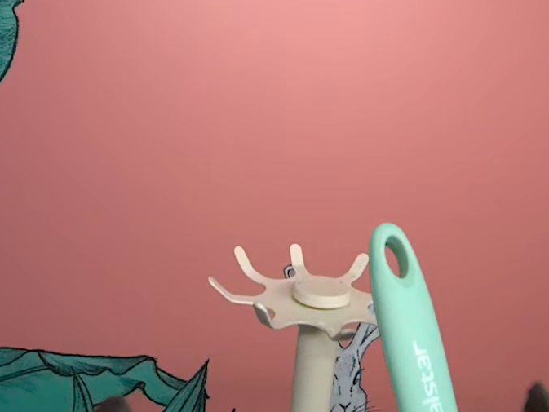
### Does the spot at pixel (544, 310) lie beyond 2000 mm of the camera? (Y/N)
N.

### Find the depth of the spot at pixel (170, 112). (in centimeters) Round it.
59 cm.

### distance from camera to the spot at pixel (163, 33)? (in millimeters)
568 mm.

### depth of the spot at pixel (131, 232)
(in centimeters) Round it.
61 cm.

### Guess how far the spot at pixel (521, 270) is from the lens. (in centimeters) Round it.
69 cm.

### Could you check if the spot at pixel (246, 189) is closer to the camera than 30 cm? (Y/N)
N.

